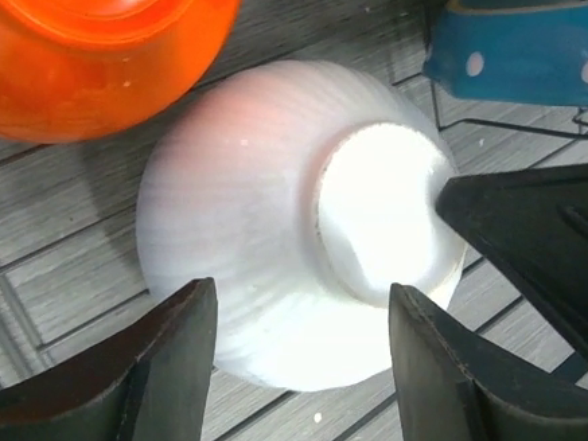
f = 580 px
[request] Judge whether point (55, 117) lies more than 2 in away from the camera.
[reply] Yes
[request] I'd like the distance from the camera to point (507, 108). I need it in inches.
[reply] 12.7 in
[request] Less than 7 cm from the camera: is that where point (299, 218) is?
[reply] No
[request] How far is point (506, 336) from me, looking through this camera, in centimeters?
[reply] 38.5 cm
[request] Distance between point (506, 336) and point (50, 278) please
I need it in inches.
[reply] 11.6 in
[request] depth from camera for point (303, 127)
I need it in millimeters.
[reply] 168 mm
